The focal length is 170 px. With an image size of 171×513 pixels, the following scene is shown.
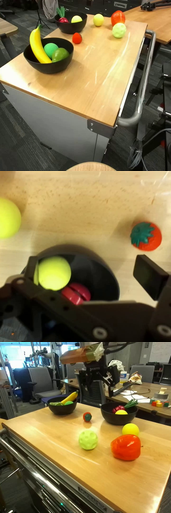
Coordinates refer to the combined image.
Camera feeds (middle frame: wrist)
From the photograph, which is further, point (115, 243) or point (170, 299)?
point (115, 243)

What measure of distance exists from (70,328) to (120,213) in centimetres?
23.8

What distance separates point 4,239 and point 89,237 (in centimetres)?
15.2

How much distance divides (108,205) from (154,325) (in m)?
0.225

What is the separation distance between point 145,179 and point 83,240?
0.126 m

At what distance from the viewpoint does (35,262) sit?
13.7 cm

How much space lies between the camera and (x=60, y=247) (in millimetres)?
258

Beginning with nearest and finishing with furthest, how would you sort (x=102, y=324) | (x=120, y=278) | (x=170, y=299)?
(x=102, y=324) → (x=170, y=299) → (x=120, y=278)

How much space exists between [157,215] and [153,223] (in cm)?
2.2

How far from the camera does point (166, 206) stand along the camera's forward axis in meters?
0.277

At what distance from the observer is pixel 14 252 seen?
31.5cm

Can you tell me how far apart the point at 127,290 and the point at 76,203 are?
0.205 meters

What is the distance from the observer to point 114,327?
80 millimetres

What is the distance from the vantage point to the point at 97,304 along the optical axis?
9.4 cm

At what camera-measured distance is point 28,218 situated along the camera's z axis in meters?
0.280

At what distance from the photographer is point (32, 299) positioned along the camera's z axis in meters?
0.089

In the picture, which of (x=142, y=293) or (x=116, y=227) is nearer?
(x=116, y=227)

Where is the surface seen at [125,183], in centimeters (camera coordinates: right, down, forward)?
(5.5, -10.3, 25.7)

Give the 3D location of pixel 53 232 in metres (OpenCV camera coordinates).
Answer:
(-0.055, -0.042, 0.295)

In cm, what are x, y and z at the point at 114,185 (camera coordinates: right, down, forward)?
(4.0, -10.2, 25.8)

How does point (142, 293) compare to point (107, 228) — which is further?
point (142, 293)

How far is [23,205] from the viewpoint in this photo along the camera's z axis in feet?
0.876

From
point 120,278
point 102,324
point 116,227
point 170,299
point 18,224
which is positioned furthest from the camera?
point 120,278
